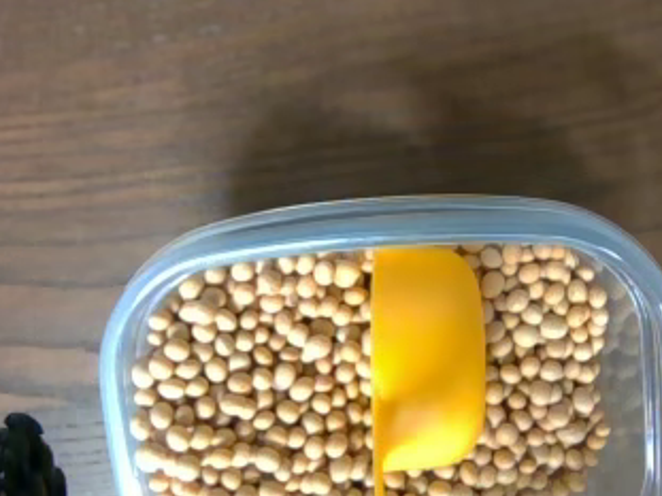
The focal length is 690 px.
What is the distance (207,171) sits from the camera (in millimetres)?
258

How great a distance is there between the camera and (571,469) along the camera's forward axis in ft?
0.723

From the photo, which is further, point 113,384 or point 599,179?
point 599,179

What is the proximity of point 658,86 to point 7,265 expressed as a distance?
251 millimetres

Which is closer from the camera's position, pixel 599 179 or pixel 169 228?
pixel 599 179

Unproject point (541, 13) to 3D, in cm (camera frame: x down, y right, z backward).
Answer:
(-8.2, 7.4, -23.3)

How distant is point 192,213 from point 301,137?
50mm

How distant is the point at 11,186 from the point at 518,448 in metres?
0.205

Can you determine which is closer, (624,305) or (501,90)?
(624,305)

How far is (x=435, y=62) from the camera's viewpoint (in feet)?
0.790

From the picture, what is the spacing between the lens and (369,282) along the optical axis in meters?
0.205

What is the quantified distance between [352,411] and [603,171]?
4.87 inches

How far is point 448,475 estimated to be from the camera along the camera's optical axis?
0.218 m

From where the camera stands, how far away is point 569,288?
20.6 cm

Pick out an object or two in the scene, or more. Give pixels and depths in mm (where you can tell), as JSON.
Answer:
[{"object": "scoop", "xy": [426, 354], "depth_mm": 195}, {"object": "beans", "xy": [258, 407], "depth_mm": 206}, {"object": "clear tub", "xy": [660, 322]}]

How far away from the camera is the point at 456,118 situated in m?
0.244

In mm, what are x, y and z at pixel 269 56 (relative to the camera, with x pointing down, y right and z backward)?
(-69, -22, -246)

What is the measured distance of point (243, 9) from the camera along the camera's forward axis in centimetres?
24.4
